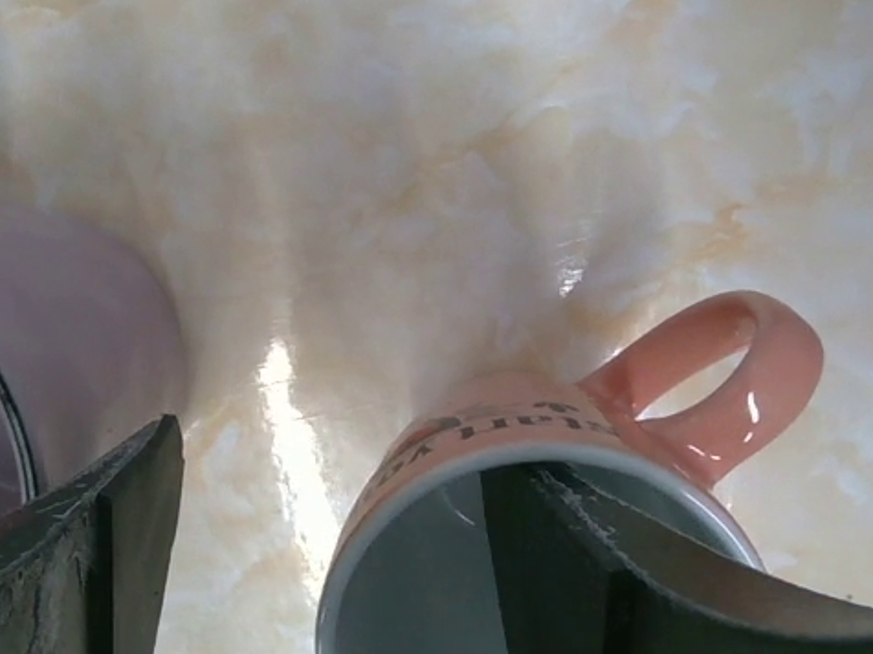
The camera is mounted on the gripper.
- Left or right: which way must the jaws travel to line up with the mug located at (408, 627)?
- Right
